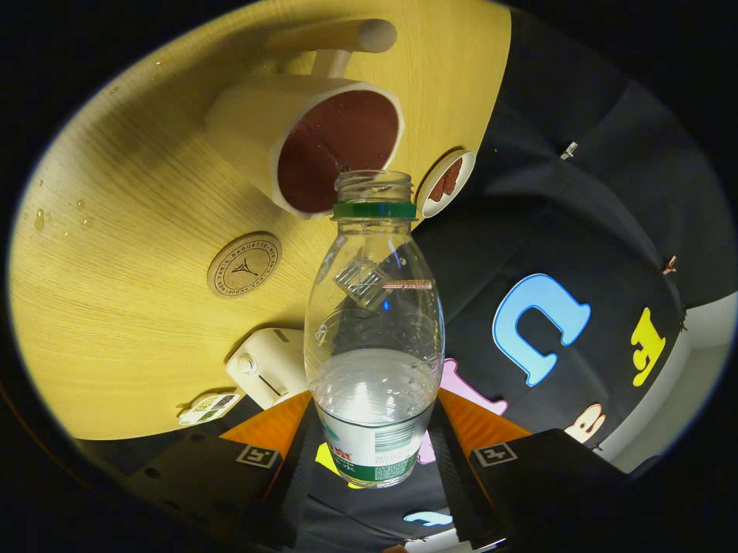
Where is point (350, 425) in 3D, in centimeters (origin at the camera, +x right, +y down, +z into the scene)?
(-0.9, 7.3, 9.1)

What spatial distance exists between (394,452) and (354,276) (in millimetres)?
102

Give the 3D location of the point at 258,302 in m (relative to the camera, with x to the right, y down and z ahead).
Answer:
(-0.152, 0.039, 0.322)

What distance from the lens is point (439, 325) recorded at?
0.095 metres

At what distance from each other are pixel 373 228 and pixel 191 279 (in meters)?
0.212

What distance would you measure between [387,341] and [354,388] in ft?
0.086

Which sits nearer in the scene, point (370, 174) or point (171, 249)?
point (370, 174)

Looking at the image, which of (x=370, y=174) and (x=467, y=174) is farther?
(x=467, y=174)

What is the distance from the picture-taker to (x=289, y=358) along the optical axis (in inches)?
13.18

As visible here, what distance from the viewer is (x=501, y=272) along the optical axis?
0.648 metres

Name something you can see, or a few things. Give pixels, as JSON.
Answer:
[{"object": "wooden table", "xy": [109, 307]}]

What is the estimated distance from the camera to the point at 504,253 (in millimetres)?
661

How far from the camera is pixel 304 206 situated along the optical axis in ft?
0.412

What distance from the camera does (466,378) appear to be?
58.8 cm

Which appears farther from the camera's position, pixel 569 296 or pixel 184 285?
pixel 569 296

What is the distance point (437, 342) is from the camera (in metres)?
0.094

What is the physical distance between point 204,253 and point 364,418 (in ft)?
0.698

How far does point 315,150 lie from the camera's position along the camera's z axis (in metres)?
0.159
